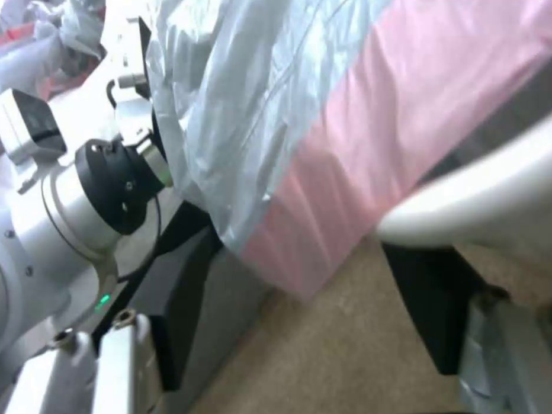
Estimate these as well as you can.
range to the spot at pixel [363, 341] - 59.5 cm
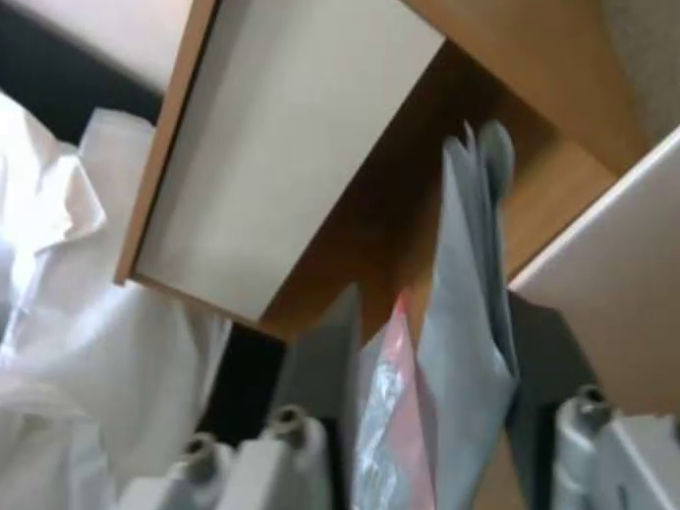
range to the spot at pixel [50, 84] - 74.0 cm
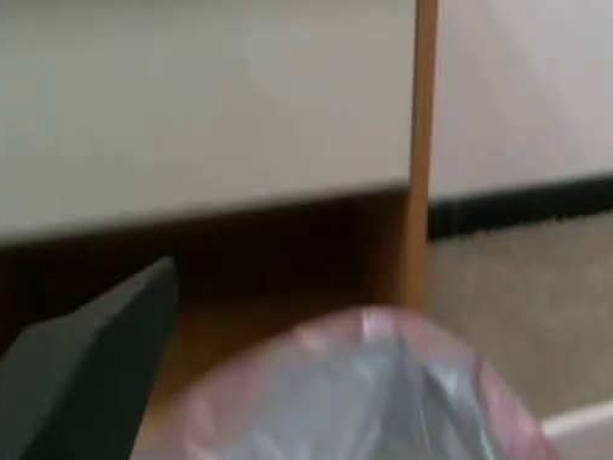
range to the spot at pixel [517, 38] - 73.2 cm
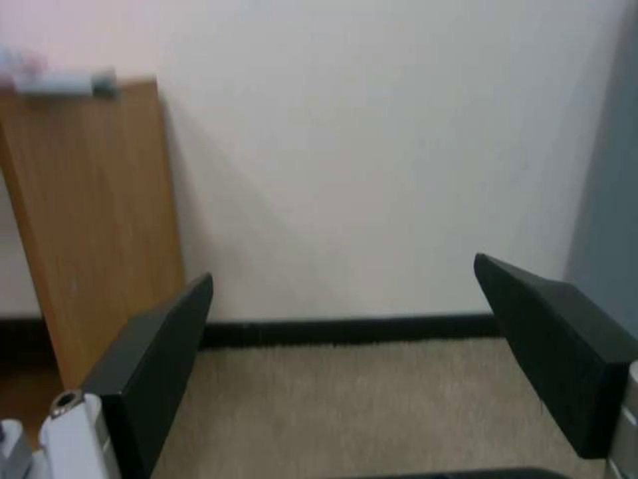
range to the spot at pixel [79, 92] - 31.2 cm
